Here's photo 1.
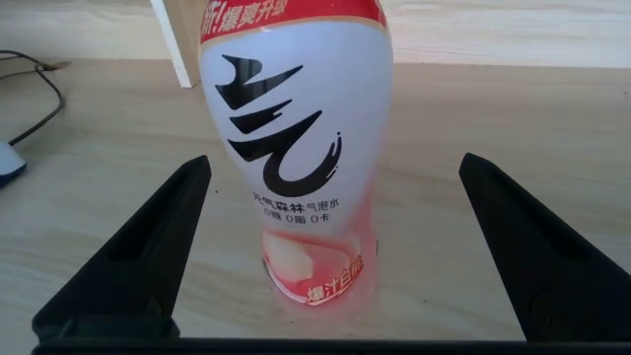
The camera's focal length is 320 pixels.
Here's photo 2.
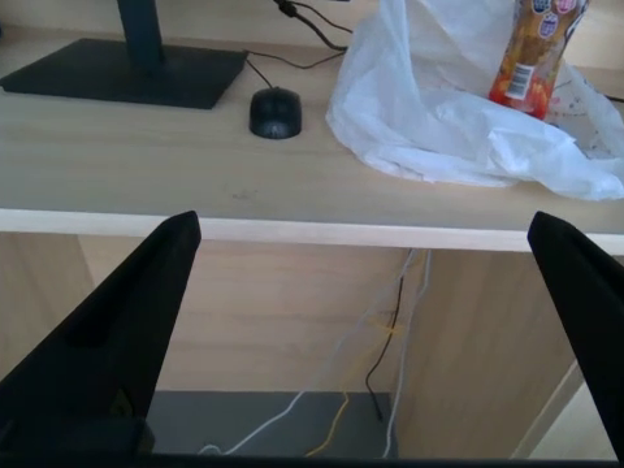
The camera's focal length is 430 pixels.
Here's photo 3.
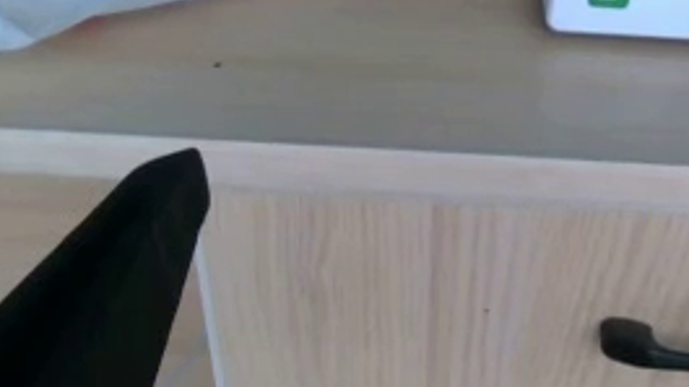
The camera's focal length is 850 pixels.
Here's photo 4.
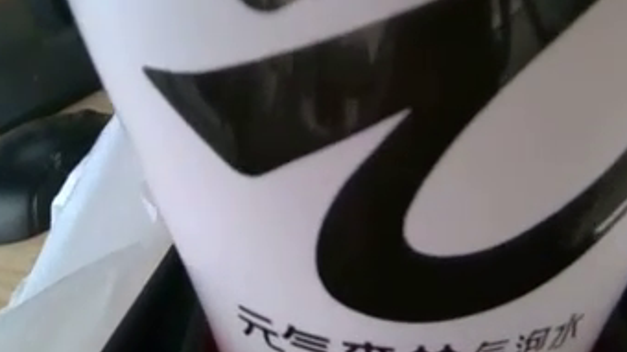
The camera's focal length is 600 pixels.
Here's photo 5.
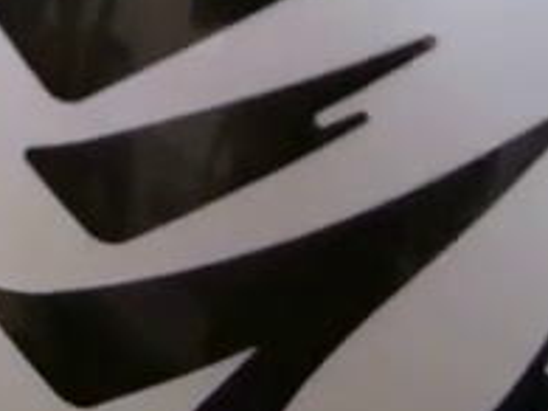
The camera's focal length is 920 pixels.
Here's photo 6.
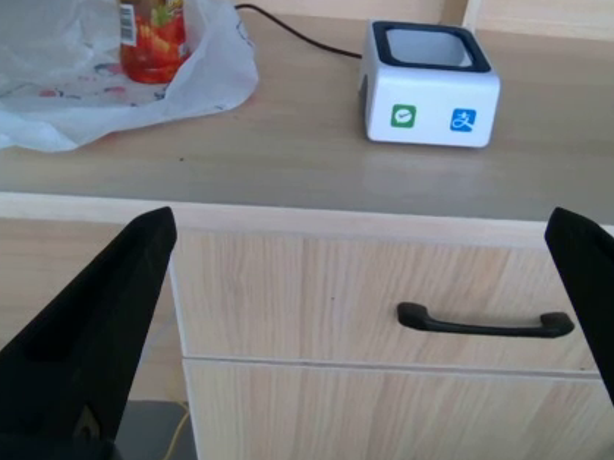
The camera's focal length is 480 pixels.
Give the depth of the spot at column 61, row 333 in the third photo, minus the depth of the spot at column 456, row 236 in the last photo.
-21.3 centimeters
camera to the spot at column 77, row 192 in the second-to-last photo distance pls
around 6.0 centimeters
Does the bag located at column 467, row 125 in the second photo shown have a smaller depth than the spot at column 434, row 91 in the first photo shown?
yes
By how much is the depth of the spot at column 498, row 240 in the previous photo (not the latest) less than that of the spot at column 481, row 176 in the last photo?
28.6 centimeters
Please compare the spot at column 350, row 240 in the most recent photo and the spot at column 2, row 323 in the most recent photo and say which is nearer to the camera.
the spot at column 350, row 240 in the most recent photo
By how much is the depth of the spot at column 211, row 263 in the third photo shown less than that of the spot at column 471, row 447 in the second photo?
32.1 centimeters
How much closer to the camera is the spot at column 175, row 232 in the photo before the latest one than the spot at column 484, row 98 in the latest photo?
29.9 centimeters
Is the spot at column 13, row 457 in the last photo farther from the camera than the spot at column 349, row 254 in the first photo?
no
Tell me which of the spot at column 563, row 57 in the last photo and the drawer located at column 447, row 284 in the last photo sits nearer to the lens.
the drawer located at column 447, row 284 in the last photo
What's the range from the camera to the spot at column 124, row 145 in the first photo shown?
around 37.1 centimeters
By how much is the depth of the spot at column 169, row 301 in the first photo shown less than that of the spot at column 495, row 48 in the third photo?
28.4 centimeters
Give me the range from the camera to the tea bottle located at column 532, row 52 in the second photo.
around 42.2 centimeters
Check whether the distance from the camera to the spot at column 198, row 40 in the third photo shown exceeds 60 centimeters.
no
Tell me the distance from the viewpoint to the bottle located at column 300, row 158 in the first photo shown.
around 9.8 centimeters
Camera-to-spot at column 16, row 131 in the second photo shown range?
around 39.6 centimeters
